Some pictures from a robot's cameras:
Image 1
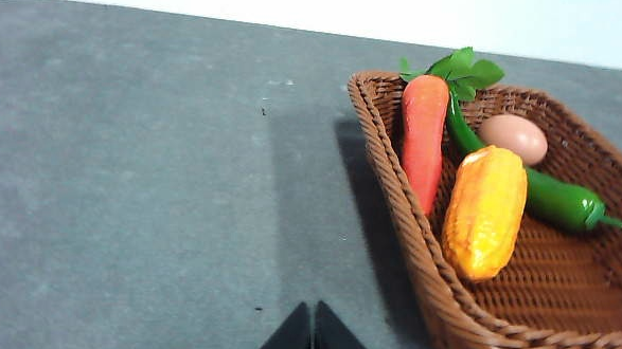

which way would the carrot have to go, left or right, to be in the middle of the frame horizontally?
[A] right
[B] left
B
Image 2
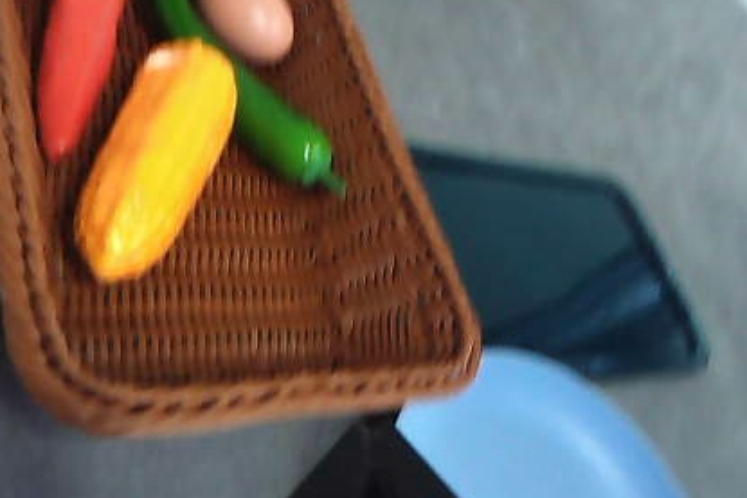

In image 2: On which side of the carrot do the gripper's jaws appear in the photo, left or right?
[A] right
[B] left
A
